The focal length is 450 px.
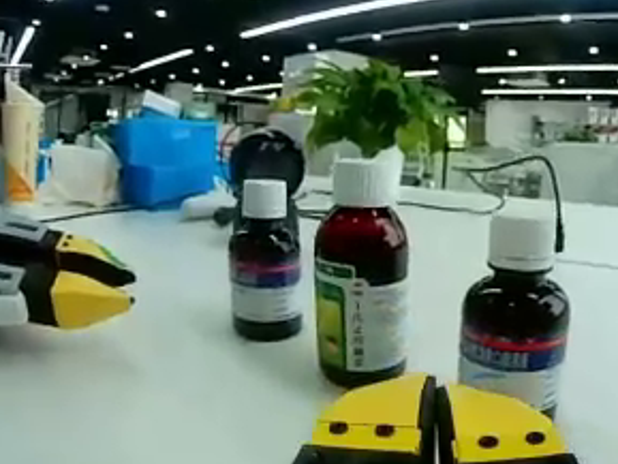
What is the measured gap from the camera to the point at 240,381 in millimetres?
242

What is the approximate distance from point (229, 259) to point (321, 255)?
0.091 meters

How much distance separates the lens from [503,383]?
0.547 ft

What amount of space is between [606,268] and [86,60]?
7355 millimetres

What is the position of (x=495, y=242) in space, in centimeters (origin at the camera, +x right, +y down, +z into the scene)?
(7.5, 0.5, 17.3)

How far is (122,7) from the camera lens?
5.314m

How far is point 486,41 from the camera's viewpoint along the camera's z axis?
4652 millimetres

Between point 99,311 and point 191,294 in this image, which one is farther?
point 191,294

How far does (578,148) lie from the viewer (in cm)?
105.8

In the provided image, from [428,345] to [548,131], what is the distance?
4.763 meters

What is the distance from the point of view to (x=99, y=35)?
6.038m

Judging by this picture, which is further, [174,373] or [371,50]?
[371,50]

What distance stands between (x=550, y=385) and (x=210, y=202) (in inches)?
23.53

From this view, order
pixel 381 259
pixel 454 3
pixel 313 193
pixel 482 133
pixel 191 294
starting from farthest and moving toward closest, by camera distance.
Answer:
pixel 482 133, pixel 454 3, pixel 313 193, pixel 191 294, pixel 381 259

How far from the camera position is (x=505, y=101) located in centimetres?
458.6

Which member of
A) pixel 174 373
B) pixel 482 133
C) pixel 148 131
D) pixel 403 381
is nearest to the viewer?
pixel 403 381

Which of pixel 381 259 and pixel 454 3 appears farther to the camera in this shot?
pixel 454 3

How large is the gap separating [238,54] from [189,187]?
5290mm

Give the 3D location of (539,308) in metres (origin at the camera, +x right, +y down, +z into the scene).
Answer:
(0.089, 0.033, 0.161)

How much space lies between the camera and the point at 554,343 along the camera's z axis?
0.525 ft

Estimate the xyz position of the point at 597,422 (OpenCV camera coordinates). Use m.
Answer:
(0.127, 0.098, 0.170)

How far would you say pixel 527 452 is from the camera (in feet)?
0.231

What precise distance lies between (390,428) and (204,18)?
6214mm
